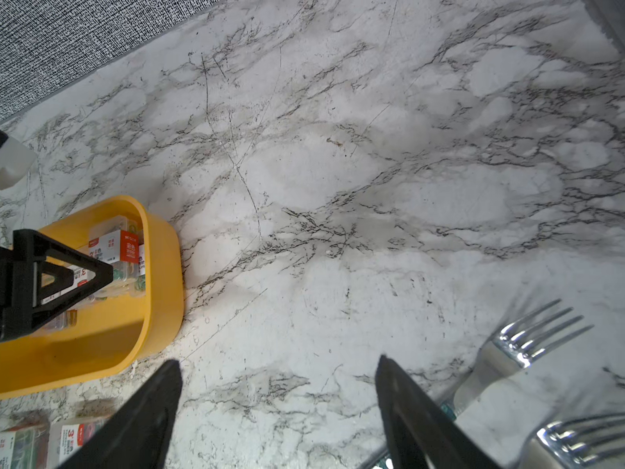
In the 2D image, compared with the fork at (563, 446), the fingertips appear higher.
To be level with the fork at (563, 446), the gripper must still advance 35 mm.
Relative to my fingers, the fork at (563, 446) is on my right.
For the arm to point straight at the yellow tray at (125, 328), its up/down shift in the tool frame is 152 mm down.
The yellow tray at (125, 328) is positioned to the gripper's left.
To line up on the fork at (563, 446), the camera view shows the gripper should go down.
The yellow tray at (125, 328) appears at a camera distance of 314 mm.
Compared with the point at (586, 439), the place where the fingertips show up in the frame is higher.
